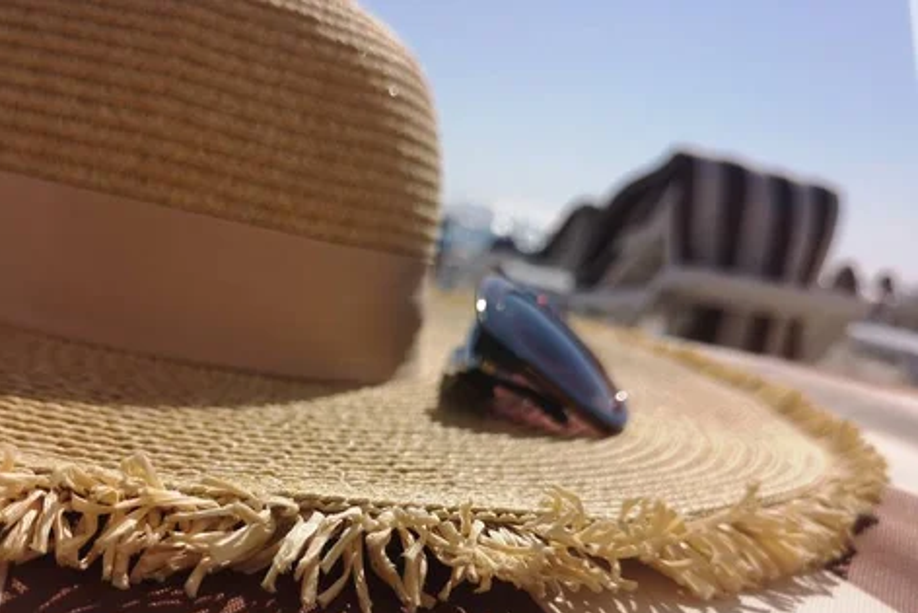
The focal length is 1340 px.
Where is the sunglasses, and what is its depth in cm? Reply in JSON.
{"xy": [531, 366], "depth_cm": 46.1}
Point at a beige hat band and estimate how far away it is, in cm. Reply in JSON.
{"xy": [129, 273], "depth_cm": 42.7}
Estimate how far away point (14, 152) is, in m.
0.425
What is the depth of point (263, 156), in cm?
42.9
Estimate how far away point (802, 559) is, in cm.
38.6
